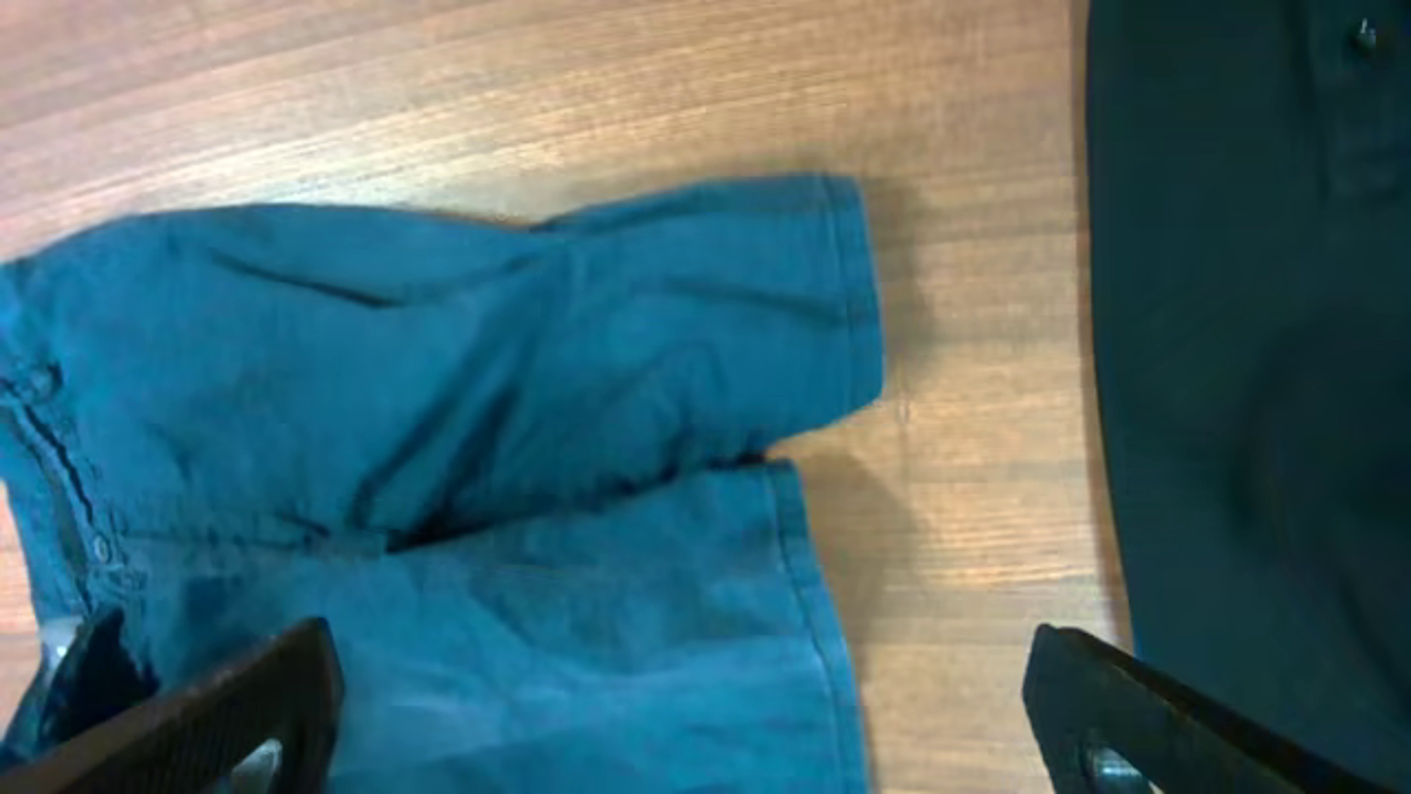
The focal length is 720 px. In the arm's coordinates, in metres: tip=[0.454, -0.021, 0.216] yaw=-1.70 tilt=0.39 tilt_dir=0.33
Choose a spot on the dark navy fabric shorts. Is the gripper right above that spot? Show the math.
Dark navy fabric shorts: at (400, 422)
Spot straight below the gripper: (791, 435)
Error right in the picture: about -0.190 m
Error up in the picture: about 0.001 m
Picture right, in the arm's axes = (cos(yaw), sin(yaw)) = (cos(-1.70), sin(-1.70)) = (-0.129, -0.992)
Picture up, in the arm's axes = (-sin(yaw), cos(yaw)) = (0.992, -0.129)
Move = error right * picture right + error up * picture up = -0.190 * (-0.129, -0.992) + 0.001 * (0.992, -0.129) = (0.026, 0.188) m
Goal = tip + move = (0.454, -0.021) + (0.026, 0.188) = (0.480, 0.167) m
Distance to move = sqrt(0.026^2 + 0.188^2) = 0.190 m
Lined up (within 0.02 m)? 0.190 >= 0.02, so no
